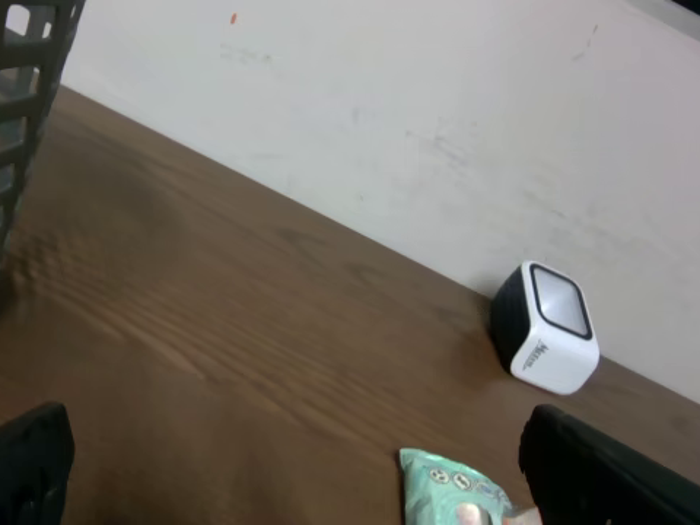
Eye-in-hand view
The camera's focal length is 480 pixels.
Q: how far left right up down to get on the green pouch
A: Right 9.5 centimeters and down 18.1 centimeters.
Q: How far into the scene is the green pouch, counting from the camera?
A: 29.1 centimeters.
